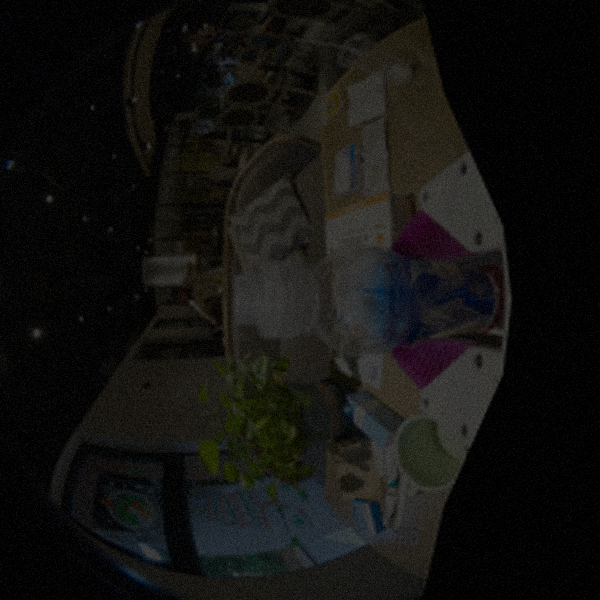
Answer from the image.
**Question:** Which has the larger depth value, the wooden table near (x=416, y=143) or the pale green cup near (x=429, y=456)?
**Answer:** The farther one is the wooden table.

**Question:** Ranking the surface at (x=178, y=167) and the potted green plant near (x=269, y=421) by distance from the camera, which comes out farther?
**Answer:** The surface at (x=178, y=167) sits farther back.

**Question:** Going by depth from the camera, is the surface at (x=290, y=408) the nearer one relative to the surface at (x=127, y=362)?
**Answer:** Yes.

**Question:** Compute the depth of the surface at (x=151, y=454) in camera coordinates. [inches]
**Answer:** That's 47.7 inches.

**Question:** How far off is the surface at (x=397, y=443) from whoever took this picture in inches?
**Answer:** 8.1 inches from the camera.

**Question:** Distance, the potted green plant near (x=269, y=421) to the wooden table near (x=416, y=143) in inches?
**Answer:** Close to 18.6 inches.

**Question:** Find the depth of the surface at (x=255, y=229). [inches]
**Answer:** It's about 45.4 inches away.

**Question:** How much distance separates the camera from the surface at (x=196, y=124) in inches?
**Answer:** It's about 179.8 inches away.

